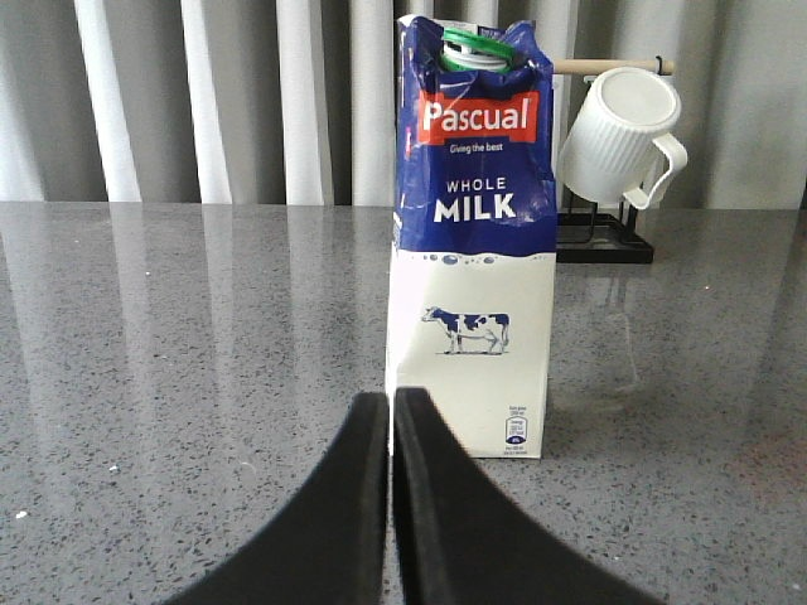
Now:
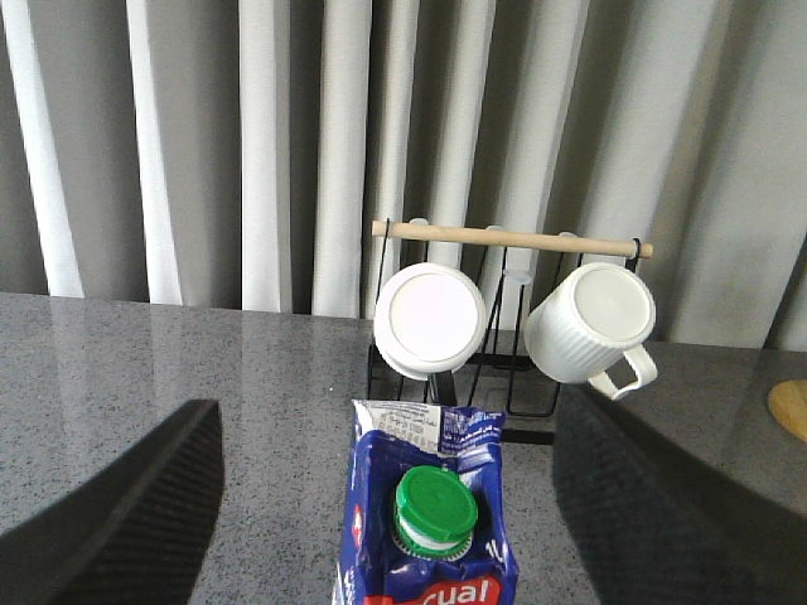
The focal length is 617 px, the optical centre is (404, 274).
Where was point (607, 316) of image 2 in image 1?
[634, 107]
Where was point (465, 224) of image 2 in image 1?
hidden
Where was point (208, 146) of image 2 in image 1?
[249, 43]
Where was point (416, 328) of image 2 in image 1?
hidden
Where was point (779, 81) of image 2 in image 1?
out of view
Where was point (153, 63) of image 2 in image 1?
out of view
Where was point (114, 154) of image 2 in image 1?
[164, 61]
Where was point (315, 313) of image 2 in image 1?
[356, 204]
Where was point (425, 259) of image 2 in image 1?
hidden
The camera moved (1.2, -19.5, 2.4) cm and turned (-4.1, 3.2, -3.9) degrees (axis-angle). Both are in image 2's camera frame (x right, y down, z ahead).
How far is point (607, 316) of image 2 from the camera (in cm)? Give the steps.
Match in image 1: (634, 107)
Lens distortion: small
Corrected for the turn = (634, 107) rotated by (4.1, -3.2, 3.9) degrees = (612, 78)
Shift in y = 78 - 316 = -238 px
Pixels from centre = 78 - 274 = -196 px
Depth = (focal length * move down - pixels from centre * move ahead) / shift = (617 * (-19.5) - (-196) * 2.4) / (-238) = (-12031.5 - (-470.4)) / (-238) = -11561.1 / (-238) = 48.6 cm
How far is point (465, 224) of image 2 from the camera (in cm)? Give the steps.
Match in image 1: hidden, so can't triangulate
Estimated depth: about 71.9 cm
